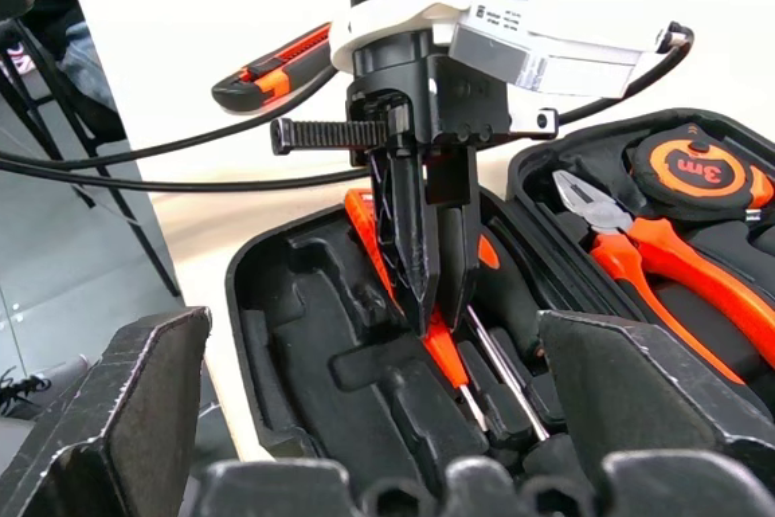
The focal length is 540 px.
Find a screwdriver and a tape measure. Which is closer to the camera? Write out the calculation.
Screwdriver: pixel (439, 344), depth ≈ 21.9 cm
Tape measure: pixel (689, 176), depth ≈ 26.1 cm
Compare the depths: 21.9 < 26.1
Closer to the camera: screwdriver
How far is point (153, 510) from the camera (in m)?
0.07
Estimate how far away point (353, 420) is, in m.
0.22
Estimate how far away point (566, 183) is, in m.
0.27
